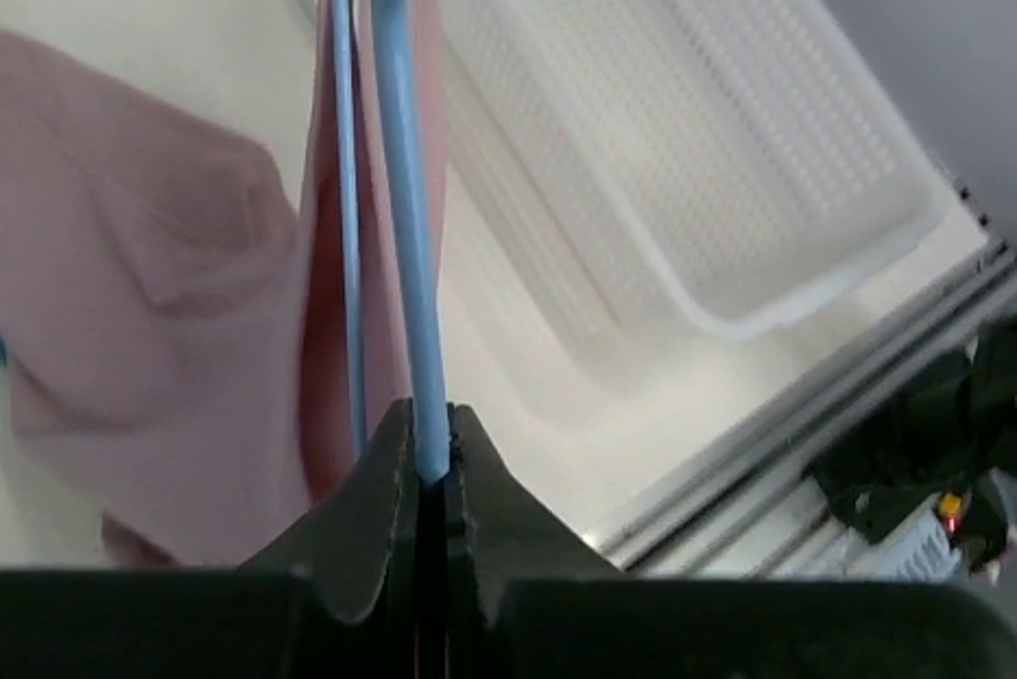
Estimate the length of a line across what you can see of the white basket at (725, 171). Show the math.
Actual size ~ 27.6 cm
Edges: (499, 209), (819, 5)
Size in the image = sqrt((819 - 499)**2 + (209 - 5)**2) = 379 px
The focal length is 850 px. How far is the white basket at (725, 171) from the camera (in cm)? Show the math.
Distance from the camera = focal length * actual size / size in the image = 850 * 27.6 / 379 = 61.9 cm
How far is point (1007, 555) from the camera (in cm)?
61.3
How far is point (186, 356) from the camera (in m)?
0.46
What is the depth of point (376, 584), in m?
0.07
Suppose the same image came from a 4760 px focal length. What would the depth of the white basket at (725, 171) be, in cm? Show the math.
Distance from the camera = focal length * actual size / size in the image = 4760 * 27.6 / 379 = 346.6 cm
